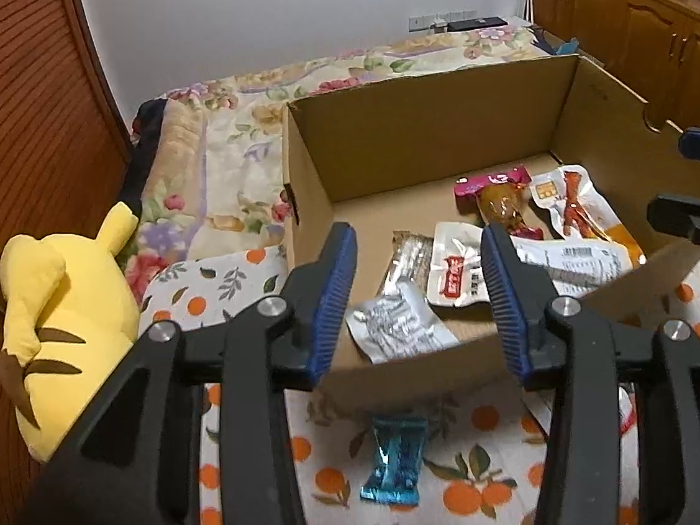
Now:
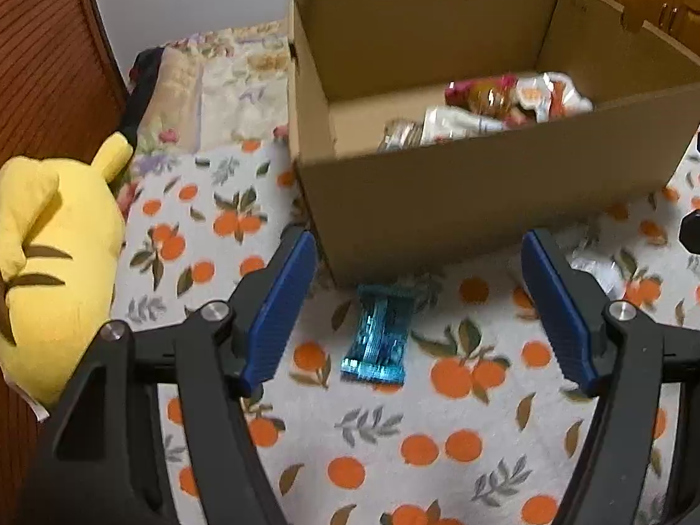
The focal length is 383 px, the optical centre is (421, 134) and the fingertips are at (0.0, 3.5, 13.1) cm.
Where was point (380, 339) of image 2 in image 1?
[396, 470]
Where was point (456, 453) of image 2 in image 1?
out of view
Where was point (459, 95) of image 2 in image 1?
[470, 199]
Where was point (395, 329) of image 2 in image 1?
[410, 460]
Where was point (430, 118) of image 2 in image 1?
[440, 236]
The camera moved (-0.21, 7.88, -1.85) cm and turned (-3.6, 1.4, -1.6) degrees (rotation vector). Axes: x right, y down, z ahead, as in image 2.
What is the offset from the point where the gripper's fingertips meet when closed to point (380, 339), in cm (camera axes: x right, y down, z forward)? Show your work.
Match in image 1: (396, 470)
Lens distortion: too large to triangulate
Depth by eye: about 19.7 cm
Right of the camera: about -2.3 cm
Down from the camera: about 11.8 cm
Offset = (right, down, depth) - fingertips = (-2.3, 11.8, 19.7) - (0.0, 3.5, 13.1) = (-2.3, 8.3, 6.6) cm
Between the fingers? no
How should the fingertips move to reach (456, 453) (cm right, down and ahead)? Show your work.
Match in image 1: out of view, so can't triangulate
Depth by eye: about 15.4 cm
Right of the camera: about 1.9 cm
Down from the camera: about 17.4 cm
Offset = (right, down, depth) - fingertips = (1.9, 17.4, 15.4) - (0.0, 3.5, 13.1) = (1.9, 13.9, 2.3) cm
Between the fingers? no
